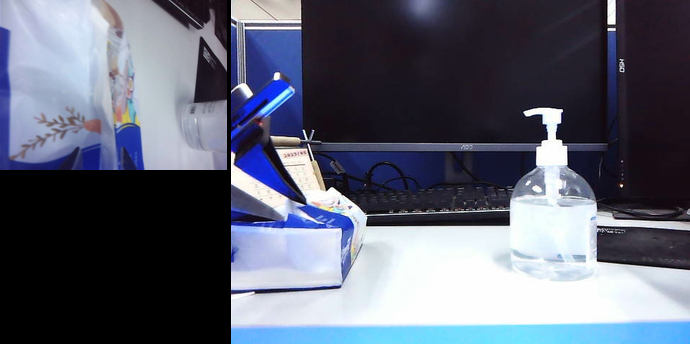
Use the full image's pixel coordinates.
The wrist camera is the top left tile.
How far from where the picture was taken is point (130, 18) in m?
0.250

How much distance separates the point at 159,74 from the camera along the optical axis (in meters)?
0.270

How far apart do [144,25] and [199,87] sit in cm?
19.0

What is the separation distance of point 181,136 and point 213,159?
123 mm

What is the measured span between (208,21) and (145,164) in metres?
0.320

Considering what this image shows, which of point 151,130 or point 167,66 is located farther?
point 167,66

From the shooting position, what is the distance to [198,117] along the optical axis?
266 millimetres

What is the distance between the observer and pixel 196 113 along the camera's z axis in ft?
0.891

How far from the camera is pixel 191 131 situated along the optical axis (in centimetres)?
26.8

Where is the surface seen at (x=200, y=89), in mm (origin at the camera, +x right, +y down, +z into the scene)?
(184, 10, 356)

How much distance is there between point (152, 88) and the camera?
25.1 centimetres

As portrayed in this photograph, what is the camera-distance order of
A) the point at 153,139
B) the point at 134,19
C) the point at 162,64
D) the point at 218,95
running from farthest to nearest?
1. the point at 218,95
2. the point at 162,64
3. the point at 134,19
4. the point at 153,139

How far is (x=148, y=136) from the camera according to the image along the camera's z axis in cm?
22.4

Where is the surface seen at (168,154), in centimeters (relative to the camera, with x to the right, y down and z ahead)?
(8.0, 10.6, 24.5)

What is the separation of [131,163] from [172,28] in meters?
0.312

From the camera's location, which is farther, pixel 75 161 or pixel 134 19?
pixel 134 19

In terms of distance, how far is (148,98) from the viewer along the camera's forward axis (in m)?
0.240
